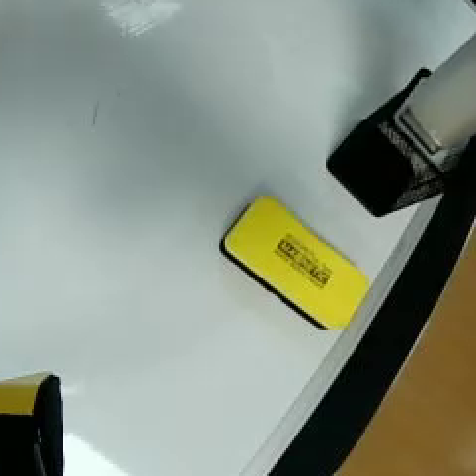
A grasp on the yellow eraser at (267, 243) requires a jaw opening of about 5.2 cm.
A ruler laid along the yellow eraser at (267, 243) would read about 11.2 cm.
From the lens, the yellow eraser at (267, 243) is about 29.5 cm away.
